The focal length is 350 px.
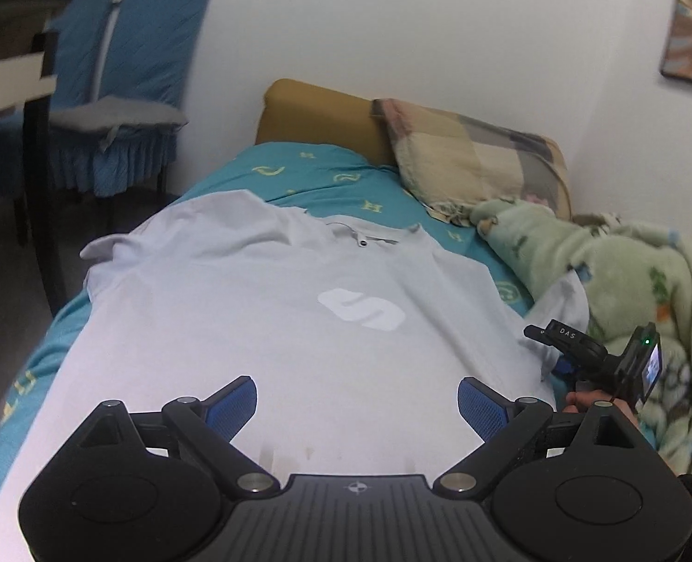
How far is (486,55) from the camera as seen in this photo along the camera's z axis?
2.996ft

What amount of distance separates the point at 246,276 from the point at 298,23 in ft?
3.20

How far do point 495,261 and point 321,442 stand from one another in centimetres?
60.3

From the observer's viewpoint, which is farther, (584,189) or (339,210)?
(584,189)

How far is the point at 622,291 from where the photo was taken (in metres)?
0.40

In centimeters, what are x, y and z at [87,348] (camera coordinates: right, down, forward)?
(-21.4, 5.2, 22.2)

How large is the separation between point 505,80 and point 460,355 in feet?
3.50

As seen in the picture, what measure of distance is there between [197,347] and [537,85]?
1.30 meters

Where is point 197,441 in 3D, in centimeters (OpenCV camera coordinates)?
(-3.6, 3.8, 7.1)

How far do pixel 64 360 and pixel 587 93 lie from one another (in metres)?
1.56

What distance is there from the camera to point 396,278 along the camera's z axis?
46.4 centimetres

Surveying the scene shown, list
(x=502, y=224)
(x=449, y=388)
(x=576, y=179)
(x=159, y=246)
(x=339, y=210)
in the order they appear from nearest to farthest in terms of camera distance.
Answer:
(x=449, y=388)
(x=159, y=246)
(x=339, y=210)
(x=502, y=224)
(x=576, y=179)

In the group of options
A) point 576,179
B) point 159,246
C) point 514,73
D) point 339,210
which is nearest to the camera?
point 159,246

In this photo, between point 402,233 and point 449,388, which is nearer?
point 449,388

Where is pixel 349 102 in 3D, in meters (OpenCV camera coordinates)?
(0.008, -0.540, 0.946)

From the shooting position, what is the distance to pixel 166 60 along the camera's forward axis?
2.879ft

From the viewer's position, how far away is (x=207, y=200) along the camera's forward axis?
423mm

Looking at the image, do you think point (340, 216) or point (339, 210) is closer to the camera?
point (340, 216)

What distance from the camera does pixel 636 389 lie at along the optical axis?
261 millimetres

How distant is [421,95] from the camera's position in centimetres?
100.9

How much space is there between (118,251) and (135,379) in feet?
0.63

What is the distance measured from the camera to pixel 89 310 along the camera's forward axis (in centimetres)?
28.1

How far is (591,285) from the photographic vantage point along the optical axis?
0.45 m
